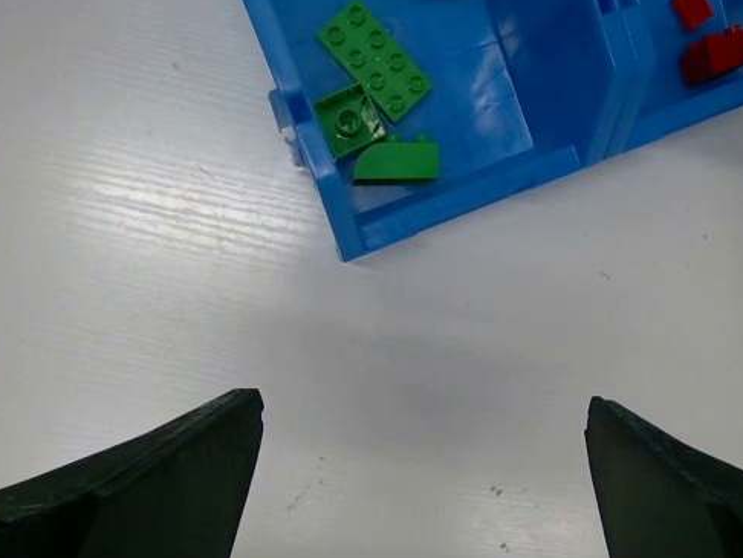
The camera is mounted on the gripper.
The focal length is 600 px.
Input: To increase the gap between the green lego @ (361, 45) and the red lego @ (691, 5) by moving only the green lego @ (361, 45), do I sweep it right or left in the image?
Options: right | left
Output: left
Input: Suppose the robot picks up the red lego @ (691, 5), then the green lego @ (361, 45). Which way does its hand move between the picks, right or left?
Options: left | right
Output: left
